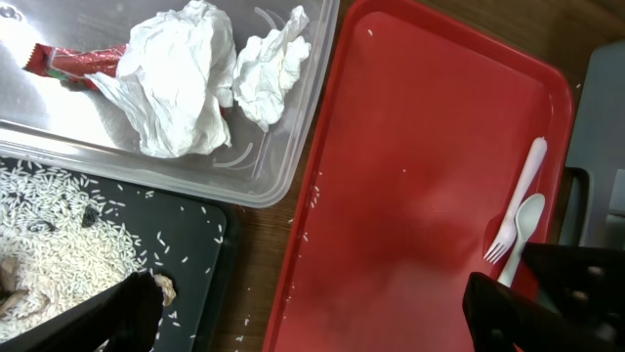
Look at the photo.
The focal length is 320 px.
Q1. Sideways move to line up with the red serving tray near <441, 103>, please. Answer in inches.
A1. It's 5.4 inches right.

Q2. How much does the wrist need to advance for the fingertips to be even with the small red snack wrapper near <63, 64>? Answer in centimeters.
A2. Roughly 16.6 centimeters.

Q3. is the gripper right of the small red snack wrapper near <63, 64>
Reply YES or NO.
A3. YES

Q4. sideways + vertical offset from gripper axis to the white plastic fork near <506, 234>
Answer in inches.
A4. To line the gripper up with the white plastic fork near <506, 234> in its own frame, it should move 8.5 inches right and 5.5 inches down.

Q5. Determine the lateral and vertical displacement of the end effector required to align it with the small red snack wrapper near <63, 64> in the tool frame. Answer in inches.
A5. To center the small red snack wrapper near <63, 64> on the tool axis, the gripper moves 7.0 inches left and 1.8 inches up.

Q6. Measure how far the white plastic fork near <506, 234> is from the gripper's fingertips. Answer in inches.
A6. Around 13.2 inches to the white plastic fork near <506, 234>.

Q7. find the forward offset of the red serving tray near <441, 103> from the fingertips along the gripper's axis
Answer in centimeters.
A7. Approx. 26.8 centimeters.

